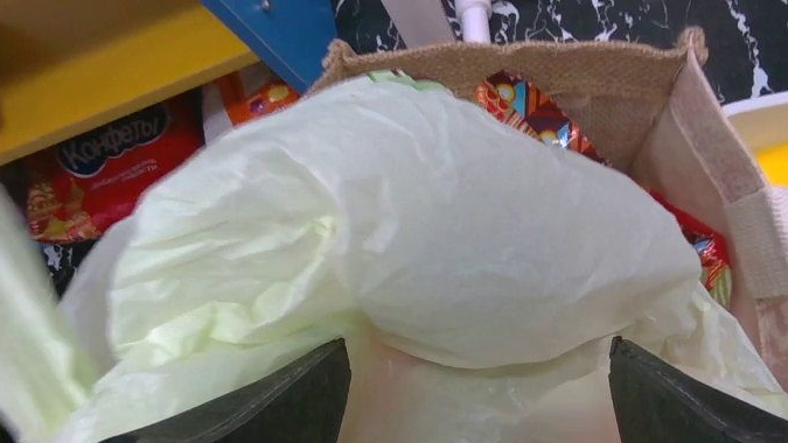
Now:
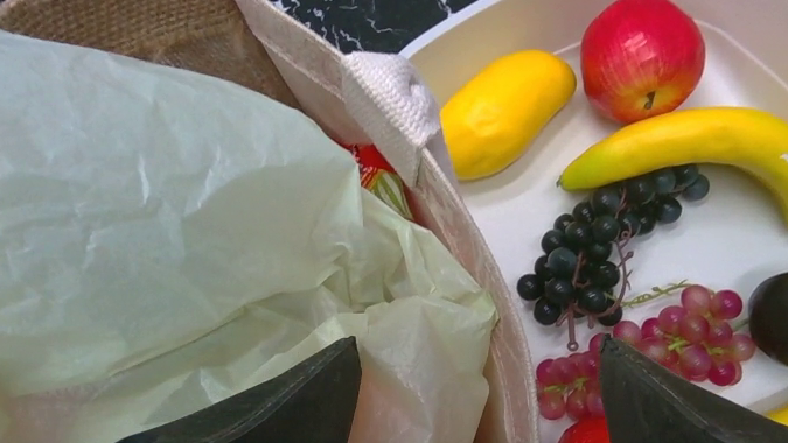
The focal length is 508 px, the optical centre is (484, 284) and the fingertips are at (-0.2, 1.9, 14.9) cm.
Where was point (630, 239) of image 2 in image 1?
out of view
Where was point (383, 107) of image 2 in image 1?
[786, 245]
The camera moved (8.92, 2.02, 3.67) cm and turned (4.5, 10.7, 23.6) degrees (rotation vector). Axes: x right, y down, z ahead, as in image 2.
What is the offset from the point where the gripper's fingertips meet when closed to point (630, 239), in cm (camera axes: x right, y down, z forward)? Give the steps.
In image 1: out of view, so can't triangulate
Depth by eye: about 35.5 cm
Right of the camera = (x - centre x) * depth / focal length = (630 - 484) * 35.5 / 508 = 10.2 cm
Down from the camera = (y - centre y) * depth / focal length = (239 - 284) * 35.5 / 508 = -3.1 cm
From the fingertips = (right, down, depth) - fingertips = (10.2, -3.1, 35.5) - (-0.2, 1.9, 14.9) = (10.4, -5.0, 20.6) cm
Between the fingers? no
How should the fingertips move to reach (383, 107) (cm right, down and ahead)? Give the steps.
In image 1: (786, 245)
Lens distortion: small
With the camera's turn undone = (786, 245) rotated by (-4.5, -10.7, -23.6) degrees = (641, 197)
Shift in x = 641 - 383 = 258 px
Pixels from centre = 641 - 484 = 157 px
Depth = (focal length * move right - pixels from centre * move ahead) / shift = (508 * 8.92 - 157 * 3.67) / 258 = (4531.36 - 576.19) / 258 = 3955.17 / 258 = 15.3 cm
Right of the camera = (x - centre x) * depth / focal length = (383 - 484) * 15.3 / 508 = -3.0 cm
Down from the camera = (y - centre y) * depth / focal length = (107 - 284) * 15.3 / 508 = -5.3 cm
From the fingertips = (right, down, depth) - fingertips = (-3.0, -5.3, 15.3) - (-0.2, 1.9, 14.9) = (-2.8, -7.2, 0.4) cm
Between the fingers? no
